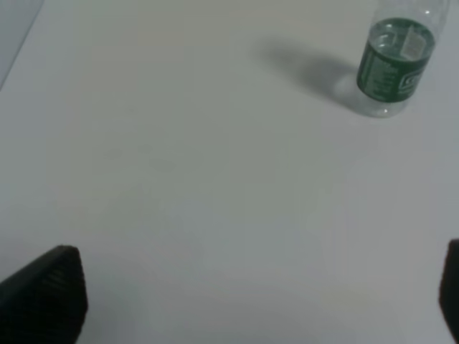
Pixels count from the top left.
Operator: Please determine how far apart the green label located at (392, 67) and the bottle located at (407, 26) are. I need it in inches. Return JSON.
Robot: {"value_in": 1.4}
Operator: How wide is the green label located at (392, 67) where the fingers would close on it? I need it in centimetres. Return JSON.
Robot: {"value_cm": 5.4}
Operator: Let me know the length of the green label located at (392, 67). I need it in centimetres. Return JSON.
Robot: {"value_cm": 8.1}
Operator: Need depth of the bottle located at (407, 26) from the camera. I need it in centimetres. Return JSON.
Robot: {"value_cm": 37.5}
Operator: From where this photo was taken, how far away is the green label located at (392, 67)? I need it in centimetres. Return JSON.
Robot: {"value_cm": 39.3}
